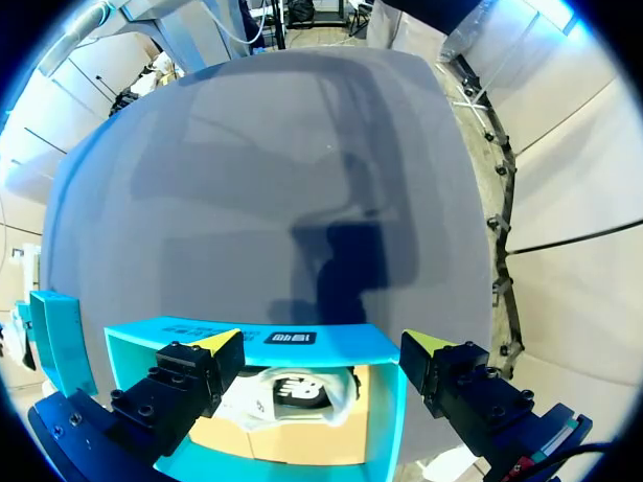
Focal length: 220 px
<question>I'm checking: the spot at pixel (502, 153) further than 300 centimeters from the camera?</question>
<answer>nope</answer>
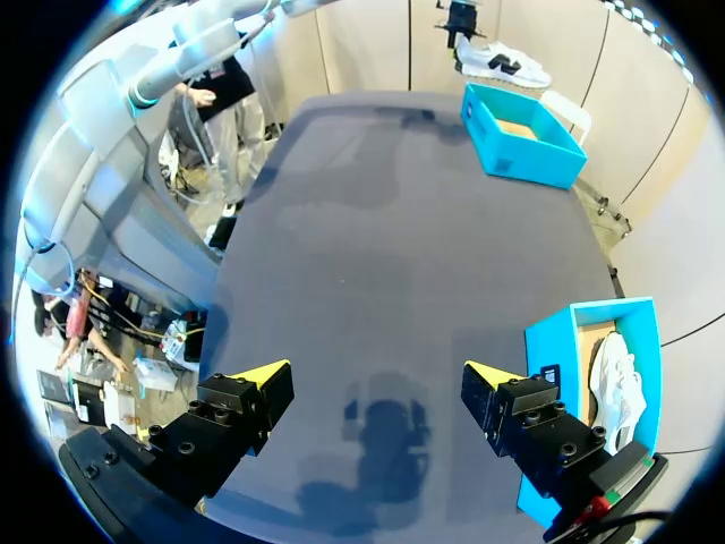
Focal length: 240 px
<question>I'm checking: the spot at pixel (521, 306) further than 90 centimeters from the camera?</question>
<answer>nope</answer>
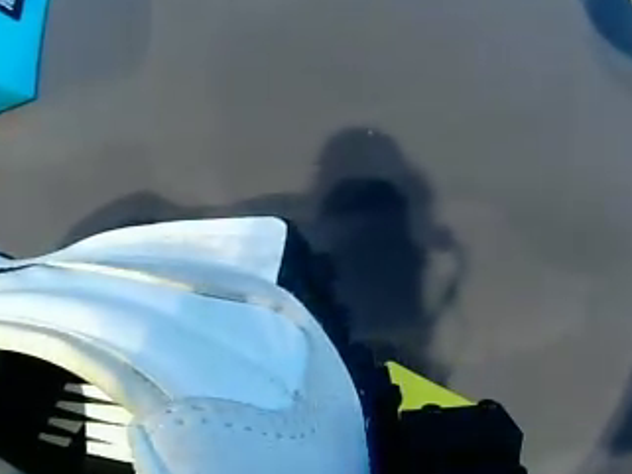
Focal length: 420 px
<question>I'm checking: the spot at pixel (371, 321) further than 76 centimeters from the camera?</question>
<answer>nope</answer>
